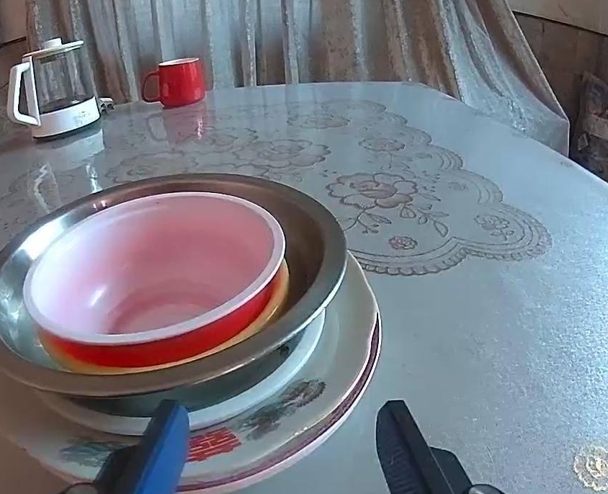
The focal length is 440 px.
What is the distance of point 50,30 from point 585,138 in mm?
2867

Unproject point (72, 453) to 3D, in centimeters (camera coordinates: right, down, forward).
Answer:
(-8.4, 7.3, 13.2)

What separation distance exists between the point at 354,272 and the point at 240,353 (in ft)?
0.333

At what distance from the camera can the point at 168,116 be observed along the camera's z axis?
0.726m

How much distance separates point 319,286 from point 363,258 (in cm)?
14.7

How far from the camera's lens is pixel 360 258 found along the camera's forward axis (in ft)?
1.030

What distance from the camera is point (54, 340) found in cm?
14.0

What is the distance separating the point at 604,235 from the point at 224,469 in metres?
0.389

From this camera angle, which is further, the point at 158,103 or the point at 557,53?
the point at 557,53

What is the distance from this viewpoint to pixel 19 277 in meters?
0.186

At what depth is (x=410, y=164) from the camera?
485 millimetres

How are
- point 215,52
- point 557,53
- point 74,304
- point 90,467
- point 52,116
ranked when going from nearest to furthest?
1. point 90,467
2. point 74,304
3. point 52,116
4. point 215,52
5. point 557,53

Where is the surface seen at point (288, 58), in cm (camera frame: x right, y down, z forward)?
(-6.1, -84.0, 184.5)

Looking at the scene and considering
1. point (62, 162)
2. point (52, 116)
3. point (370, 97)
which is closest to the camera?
point (62, 162)

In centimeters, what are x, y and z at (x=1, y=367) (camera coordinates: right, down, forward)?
(-10.5, 4.0, 12.4)

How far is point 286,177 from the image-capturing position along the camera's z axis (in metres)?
0.451

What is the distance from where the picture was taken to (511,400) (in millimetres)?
198

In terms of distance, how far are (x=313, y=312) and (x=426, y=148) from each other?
43.2 centimetres

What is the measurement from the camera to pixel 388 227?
35.4 centimetres

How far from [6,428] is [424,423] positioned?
0.185 meters

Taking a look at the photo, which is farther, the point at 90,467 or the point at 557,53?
the point at 557,53

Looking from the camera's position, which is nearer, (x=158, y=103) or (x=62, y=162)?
(x=62, y=162)

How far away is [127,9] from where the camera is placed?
162.1cm
